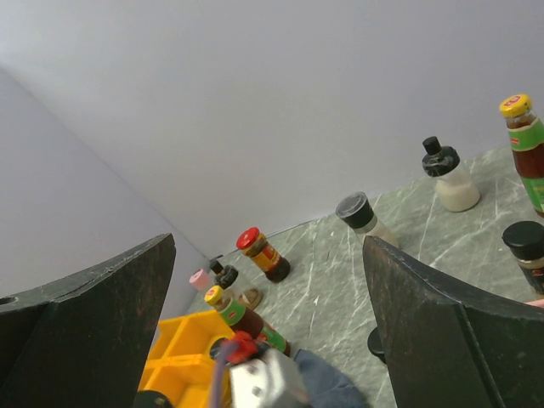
### Estimate the straight-line distance from the gripper tips to the grey cloth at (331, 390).
(A) 22.7 cm (B) 12.9 cm (C) 7.3 cm (D) 40.2 cm
D

### how much further forward from the fingertips to the yellow-capped sauce bottle at (525, 127)
(A) 45.7 cm (B) 26.0 cm (C) 14.7 cm
B

### Should the hand be moved left or right to match up with the yellow-capped sauce bottle at (525, 127)?
(A) right (B) left
A

